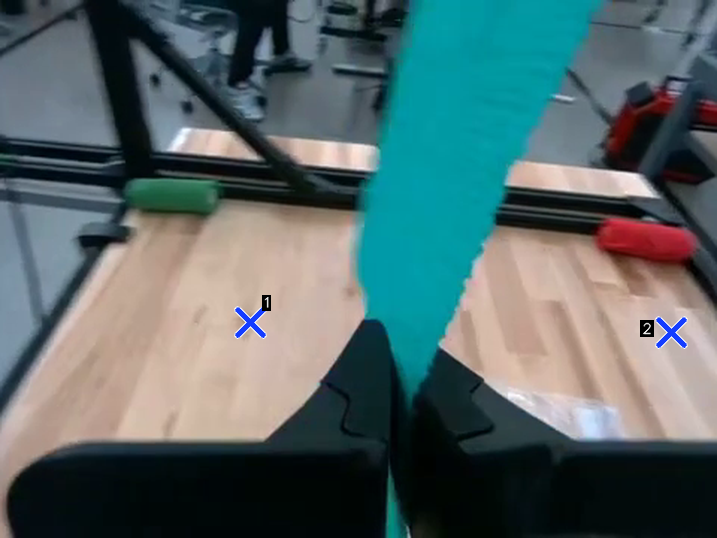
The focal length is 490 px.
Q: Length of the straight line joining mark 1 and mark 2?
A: Going straight from mark 1 to mark 2 covers 0.467 meters.
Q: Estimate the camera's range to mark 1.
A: The image puts mark 1 at a depth of 0.498 meters.
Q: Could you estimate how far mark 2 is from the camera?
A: The camera depth at mark 2 is 0.552 meters.
